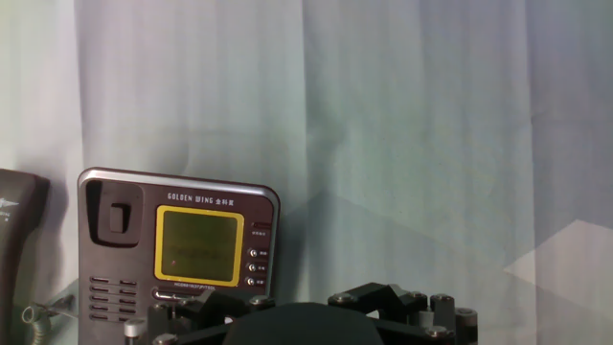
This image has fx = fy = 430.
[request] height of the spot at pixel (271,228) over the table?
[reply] About 6.0 centimetres.
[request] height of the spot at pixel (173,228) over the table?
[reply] About 5.9 centimetres.
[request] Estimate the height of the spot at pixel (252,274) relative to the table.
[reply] About 5.1 centimetres.
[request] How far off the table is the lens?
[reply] About 42.3 centimetres.
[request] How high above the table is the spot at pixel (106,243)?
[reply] About 5.2 centimetres.
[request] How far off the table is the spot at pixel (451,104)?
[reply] About 0.0 centimetres.
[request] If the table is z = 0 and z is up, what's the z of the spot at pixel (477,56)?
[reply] About 0.0 centimetres.
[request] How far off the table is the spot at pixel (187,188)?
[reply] About 6.7 centimetres.
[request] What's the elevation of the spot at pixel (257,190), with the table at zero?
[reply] About 6.6 centimetres.
